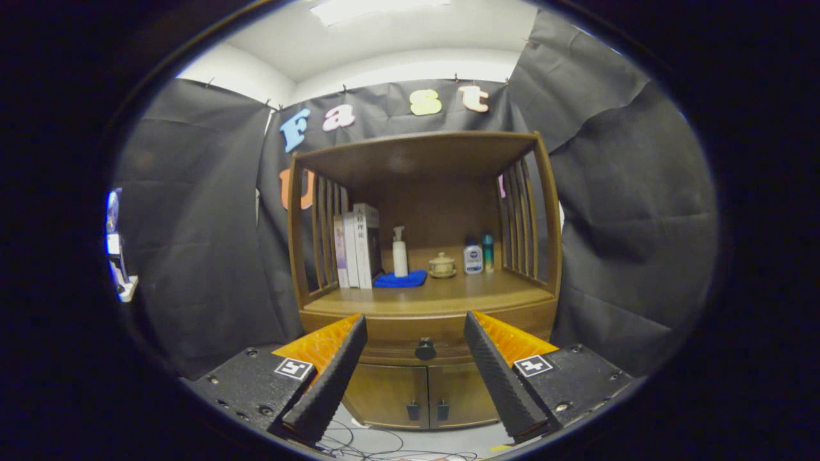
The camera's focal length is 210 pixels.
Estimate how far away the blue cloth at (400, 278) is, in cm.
62.6
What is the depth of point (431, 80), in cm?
113.2
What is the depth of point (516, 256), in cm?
58.9
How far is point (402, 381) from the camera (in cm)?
35.4
